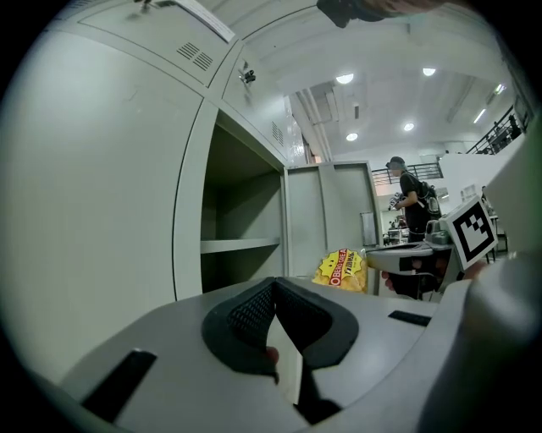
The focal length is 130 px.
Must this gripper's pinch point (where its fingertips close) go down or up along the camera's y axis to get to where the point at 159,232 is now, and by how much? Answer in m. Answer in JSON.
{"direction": "up", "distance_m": 0.038}

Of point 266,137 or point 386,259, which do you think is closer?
point 386,259

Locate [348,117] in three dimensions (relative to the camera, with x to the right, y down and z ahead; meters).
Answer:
(2.588, -3.324, 3.306)

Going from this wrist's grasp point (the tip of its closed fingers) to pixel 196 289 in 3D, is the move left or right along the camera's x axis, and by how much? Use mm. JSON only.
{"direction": "left", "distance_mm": 91}

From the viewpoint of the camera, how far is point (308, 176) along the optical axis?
0.354m

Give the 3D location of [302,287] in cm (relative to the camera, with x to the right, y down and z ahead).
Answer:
(2.3, 5.4, 8.8)

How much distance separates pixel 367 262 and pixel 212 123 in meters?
0.310

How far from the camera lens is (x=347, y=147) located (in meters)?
4.518

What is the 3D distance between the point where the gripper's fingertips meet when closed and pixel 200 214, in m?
0.108

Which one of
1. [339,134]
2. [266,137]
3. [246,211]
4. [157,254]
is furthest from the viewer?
[339,134]

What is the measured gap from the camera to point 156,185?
0.095 meters

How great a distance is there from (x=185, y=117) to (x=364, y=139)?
19.794ft

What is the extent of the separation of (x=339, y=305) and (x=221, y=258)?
57.0cm

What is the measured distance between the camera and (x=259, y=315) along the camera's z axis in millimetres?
79

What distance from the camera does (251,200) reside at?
19.02 inches

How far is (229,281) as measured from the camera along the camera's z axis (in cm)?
50.2

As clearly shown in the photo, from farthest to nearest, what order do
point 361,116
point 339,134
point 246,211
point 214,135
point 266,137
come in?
point 339,134 → point 361,116 → point 246,211 → point 266,137 → point 214,135

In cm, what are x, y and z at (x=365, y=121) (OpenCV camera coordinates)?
(320.1, -325.1, 318.9)

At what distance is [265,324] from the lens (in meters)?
0.083

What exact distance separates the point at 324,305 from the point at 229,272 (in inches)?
20.93

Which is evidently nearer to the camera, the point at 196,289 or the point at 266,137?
the point at 196,289

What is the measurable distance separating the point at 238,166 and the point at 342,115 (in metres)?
4.968

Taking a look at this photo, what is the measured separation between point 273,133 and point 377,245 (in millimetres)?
410

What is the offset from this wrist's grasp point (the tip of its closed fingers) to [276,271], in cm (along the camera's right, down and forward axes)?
(0.7, 12.5, 28.2)

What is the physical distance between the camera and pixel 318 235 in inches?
12.80

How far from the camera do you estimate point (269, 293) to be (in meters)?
0.093
